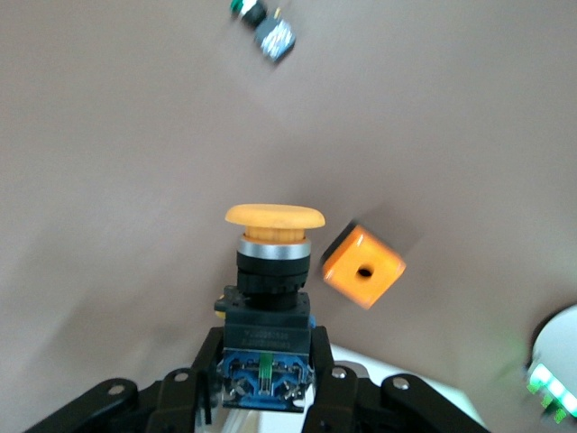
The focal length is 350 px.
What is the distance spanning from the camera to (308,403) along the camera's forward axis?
15.2 cm

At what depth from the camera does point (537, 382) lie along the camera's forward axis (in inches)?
20.94

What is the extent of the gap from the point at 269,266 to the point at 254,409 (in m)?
0.060

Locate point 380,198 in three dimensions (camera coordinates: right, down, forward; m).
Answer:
(0.124, -0.028, 0.486)

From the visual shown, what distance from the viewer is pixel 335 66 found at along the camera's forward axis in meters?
0.431

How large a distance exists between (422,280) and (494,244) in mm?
115

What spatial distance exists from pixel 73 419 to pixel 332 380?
7.5cm

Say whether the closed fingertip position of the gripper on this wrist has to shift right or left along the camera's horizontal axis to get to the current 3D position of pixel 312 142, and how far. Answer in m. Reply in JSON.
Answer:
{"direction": "right", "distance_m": 0.040}

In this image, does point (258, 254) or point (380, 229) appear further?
point (380, 229)

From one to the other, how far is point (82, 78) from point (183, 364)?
458 millimetres

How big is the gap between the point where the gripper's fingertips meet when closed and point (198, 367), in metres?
0.046

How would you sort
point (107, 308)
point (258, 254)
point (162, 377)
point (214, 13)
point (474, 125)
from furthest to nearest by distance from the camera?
point (162, 377)
point (107, 308)
point (474, 125)
point (214, 13)
point (258, 254)

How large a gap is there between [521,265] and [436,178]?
197 mm

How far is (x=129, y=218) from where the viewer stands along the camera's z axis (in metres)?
0.503

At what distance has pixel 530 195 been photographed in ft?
1.578

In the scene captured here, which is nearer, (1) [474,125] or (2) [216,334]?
(2) [216,334]

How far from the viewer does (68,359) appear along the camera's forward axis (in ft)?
1.925

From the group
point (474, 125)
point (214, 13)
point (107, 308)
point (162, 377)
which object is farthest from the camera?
point (162, 377)

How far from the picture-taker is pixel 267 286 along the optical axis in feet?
0.458

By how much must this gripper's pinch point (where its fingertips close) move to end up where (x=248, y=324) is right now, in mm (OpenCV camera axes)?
(-6, -18, -27)

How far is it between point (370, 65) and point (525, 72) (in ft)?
0.630

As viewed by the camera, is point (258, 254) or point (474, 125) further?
point (474, 125)

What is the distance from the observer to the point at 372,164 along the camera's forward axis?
471 mm

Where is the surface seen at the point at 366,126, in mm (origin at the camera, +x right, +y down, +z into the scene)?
(99, -119, 455)

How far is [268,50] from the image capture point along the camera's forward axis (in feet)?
1.318

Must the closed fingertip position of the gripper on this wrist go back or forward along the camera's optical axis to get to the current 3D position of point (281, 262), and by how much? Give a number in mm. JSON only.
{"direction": "back", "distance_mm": 26}

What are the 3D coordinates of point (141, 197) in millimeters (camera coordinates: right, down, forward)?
(-212, -29, 492)
